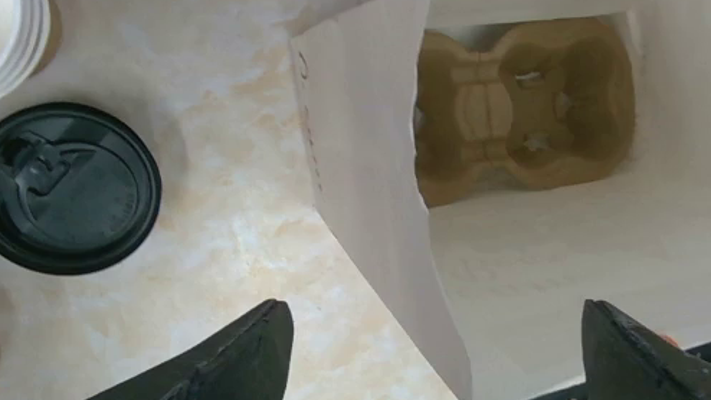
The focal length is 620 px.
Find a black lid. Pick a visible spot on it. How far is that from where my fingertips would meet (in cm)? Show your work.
Where the fingertips would meet: at (434, 313), depth ≈ 14.9 cm
Black lid: at (62, 182), depth ≈ 33.9 cm
Forward = object depth - fingertip depth = 33.9 - 14.9 = 19.0 cm
Right of the fingertips ≈ -20.4 cm
Down from the fingertips ≈ -4.7 cm
Straight-line distance = √(forward² + right² + down²) = √(19.0² + (-20.4)² + (-4.7)²) = 28.3 cm
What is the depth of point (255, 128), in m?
0.387
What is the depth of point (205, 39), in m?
0.367
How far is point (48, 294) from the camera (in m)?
0.370
